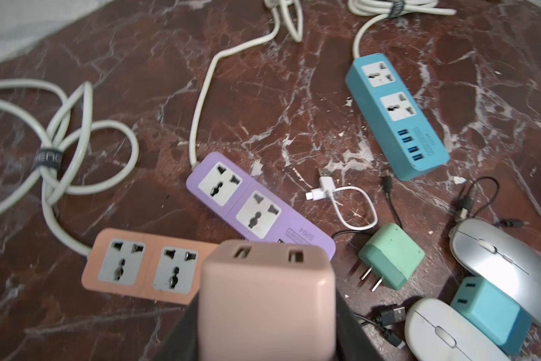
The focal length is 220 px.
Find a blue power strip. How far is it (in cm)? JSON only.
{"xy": [414, 149], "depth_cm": 25.4}
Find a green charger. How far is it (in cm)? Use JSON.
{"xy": [392, 255], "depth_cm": 21.2}
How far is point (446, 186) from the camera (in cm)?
27.1
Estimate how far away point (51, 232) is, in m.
0.24
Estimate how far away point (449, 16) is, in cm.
38.3
